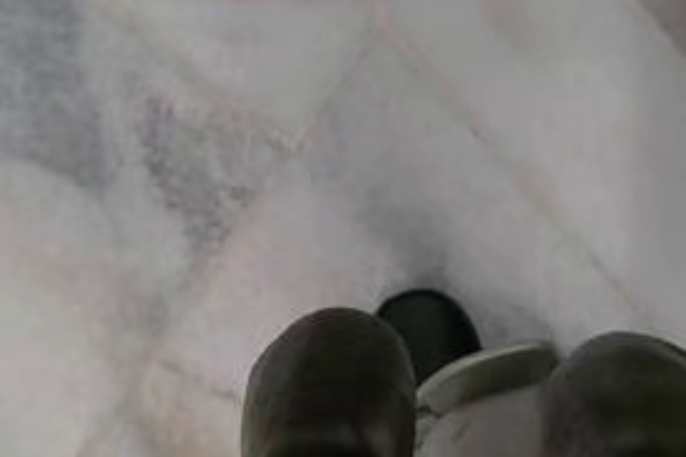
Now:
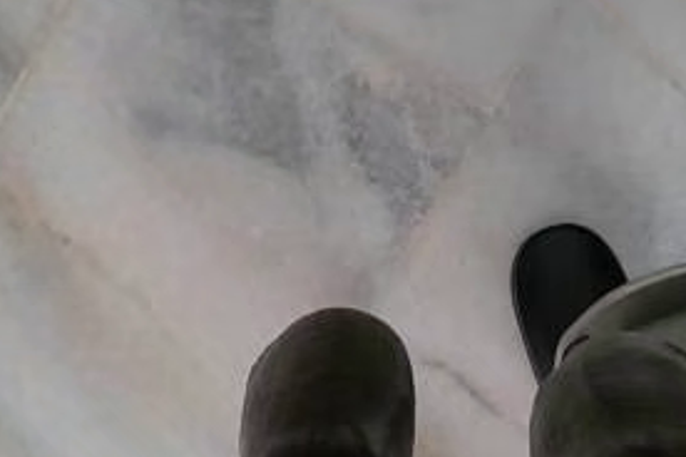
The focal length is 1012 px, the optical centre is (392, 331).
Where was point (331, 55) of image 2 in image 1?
[136, 76]
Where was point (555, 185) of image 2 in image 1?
[354, 222]
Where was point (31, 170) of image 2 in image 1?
out of view
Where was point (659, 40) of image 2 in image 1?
[462, 87]
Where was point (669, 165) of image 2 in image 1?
[466, 210]
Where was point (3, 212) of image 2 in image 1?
out of view
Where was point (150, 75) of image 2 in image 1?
out of view
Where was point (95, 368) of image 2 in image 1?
out of view
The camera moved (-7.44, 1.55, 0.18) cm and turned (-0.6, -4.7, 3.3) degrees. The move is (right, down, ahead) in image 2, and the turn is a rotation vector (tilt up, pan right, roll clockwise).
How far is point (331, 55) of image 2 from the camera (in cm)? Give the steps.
Match in image 1: (136, 76)
Lens distortion: small
Without the rotation = (136, 76) rotated by (0.6, 4.7, -3.3) degrees = (208, 82)
Parallax in x = 208 − 331 = -123 px
Pixels from centre = 208 − 392 = -184 px
Depth = (focal length × move right − pixels from centre × move ahead) / parallax = (1012 × (-7.44) − (-184) × 0.18) / (-123) = (-7529.28 − (-33.12)) / (-123) = -7496.16 / (-123) = 60.9 cm
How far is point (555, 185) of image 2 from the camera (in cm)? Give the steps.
Match in image 1: (354, 222)
Lens distortion: small
Without the rotation = (354, 222) rotated by (0.6, 4.7, -3.3) degrees = (430, 211)
Parallax in x = 430 − 555 = -125 px
Pixels from centre = 430 − 392 = 38 px
Depth = (focal length × move right − pixels from centre × move ahead) / parallax = (1012 × (-7.44) − 38 × 0.18) / (-125) = (-7529.28 − 6.84) / (-125) = -7536.12 / (-125) = 60.3 cm
